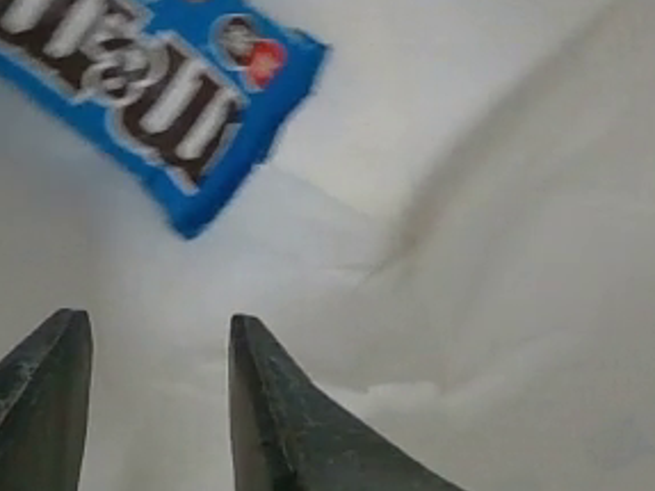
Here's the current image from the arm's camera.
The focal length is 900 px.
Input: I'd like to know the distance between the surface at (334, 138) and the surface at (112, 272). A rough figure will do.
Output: 3 inches
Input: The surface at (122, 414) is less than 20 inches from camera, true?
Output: yes
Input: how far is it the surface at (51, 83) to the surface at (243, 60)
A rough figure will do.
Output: 2 inches
